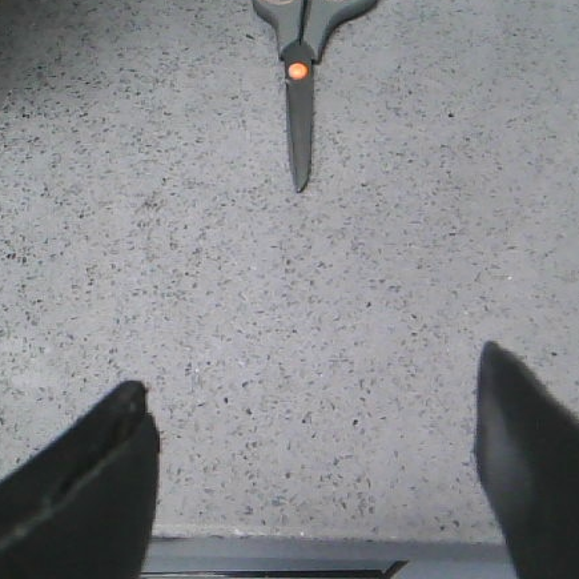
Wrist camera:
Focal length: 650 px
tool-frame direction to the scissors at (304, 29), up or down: up
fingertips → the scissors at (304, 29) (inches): 12
